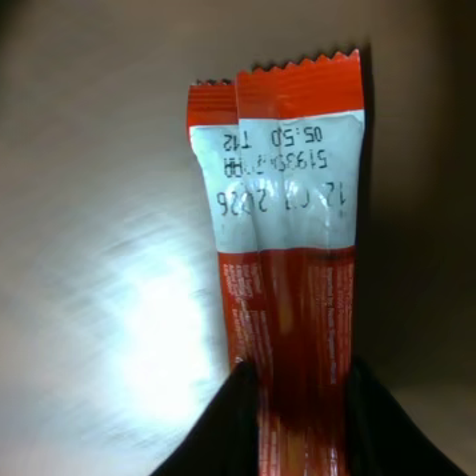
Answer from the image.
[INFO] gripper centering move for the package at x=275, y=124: left 0 cm / up 6 cm
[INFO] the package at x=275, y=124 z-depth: 8 cm
